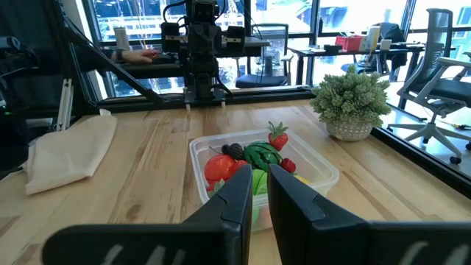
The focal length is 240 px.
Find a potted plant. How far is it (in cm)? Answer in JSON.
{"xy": [349, 102], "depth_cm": 47.3}
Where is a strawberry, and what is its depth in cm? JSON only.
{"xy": [277, 136], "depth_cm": 40.3}
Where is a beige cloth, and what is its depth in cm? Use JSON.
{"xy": [68, 152], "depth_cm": 50.9}
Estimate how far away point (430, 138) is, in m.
2.594
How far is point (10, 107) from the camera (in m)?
0.703
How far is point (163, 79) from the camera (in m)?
1.138
